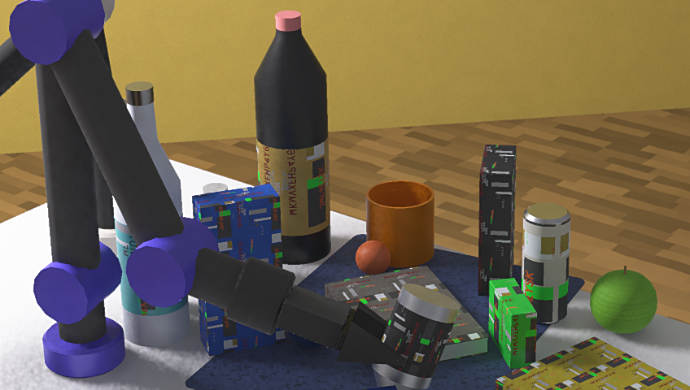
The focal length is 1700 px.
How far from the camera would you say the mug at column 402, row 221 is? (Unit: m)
2.07 metres
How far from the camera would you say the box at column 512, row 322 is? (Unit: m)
1.84 metres
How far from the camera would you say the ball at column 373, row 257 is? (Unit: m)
2.05 metres
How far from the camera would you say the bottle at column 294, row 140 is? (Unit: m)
2.04 metres
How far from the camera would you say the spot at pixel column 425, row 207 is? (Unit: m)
2.07 metres
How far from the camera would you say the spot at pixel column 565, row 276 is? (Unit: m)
1.93 metres
